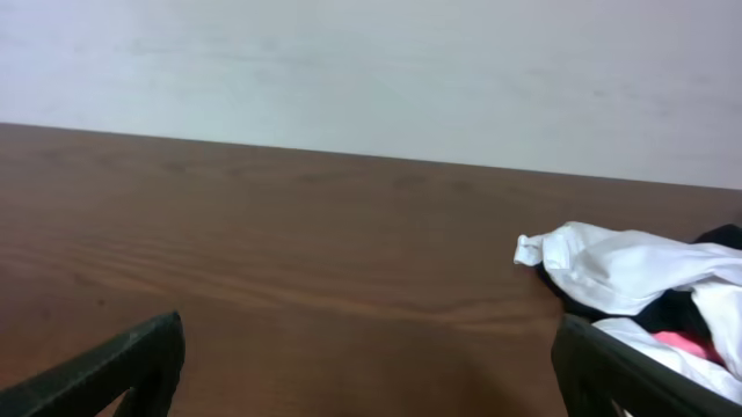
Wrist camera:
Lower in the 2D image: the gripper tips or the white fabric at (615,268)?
The gripper tips are lower in the 2D image.
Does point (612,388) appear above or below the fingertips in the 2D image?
Point (612,388) appears below the fingertips in the 2D image.
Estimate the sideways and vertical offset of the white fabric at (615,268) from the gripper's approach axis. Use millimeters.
The alignment correction needed for the white fabric at (615,268) in the tool frame is 197 mm right and 97 mm down.
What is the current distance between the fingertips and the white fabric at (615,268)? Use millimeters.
The gap from the gripper tips to the white fabric at (615,268) is around 284 mm.
